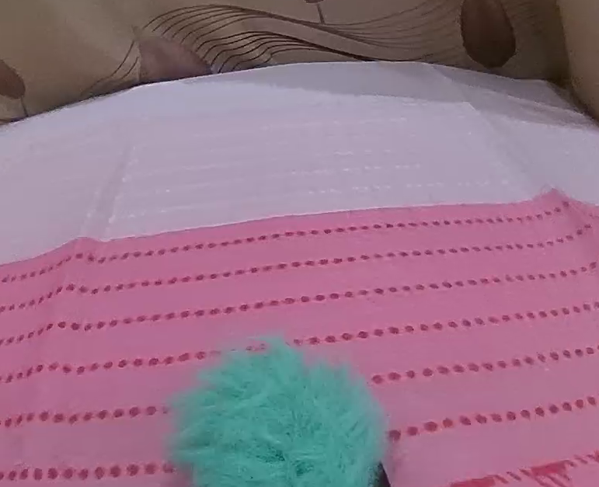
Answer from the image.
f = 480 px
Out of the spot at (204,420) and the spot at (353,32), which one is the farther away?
the spot at (353,32)

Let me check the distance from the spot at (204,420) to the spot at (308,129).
0.209 metres

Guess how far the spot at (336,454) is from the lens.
0.101 metres

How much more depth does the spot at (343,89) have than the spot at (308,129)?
0.051 metres

